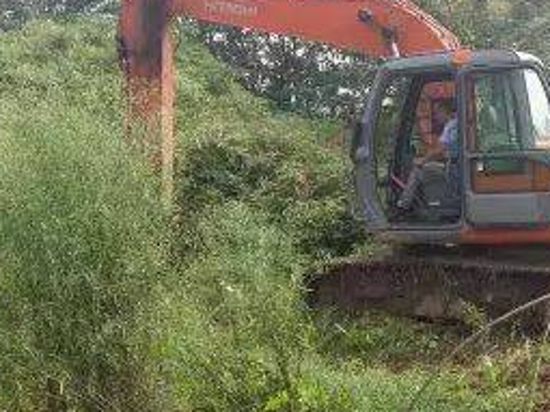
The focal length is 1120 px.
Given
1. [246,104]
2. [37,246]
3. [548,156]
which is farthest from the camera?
[246,104]

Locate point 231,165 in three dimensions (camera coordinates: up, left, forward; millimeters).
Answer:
(374, 386, 10278)

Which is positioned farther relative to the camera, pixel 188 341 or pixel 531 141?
pixel 531 141

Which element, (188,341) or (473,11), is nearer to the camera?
(188,341)

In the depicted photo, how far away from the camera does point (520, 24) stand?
13.0 metres

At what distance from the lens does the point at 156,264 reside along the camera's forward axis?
484cm

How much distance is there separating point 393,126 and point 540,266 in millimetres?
1548

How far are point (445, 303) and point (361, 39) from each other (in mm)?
2134

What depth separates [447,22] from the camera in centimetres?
1267

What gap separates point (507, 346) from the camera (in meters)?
6.87

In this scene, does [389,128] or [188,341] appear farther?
[389,128]

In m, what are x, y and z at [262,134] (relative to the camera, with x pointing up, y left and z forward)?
(0.68, 0.12, 10.66)

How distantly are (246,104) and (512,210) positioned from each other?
549 centimetres

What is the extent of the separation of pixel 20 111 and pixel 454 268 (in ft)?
12.5

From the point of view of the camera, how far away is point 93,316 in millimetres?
4658

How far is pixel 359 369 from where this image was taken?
6.09m

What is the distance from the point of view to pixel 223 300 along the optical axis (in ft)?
16.7

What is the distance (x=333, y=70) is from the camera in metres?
14.5

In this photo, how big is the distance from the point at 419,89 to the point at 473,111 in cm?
63

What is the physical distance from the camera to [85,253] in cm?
465

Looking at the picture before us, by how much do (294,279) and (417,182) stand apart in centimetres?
308

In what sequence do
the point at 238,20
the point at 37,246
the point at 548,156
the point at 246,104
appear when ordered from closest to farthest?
the point at 37,246
the point at 548,156
the point at 238,20
the point at 246,104

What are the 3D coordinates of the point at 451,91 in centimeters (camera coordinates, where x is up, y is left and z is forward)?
(82, -127, 796)
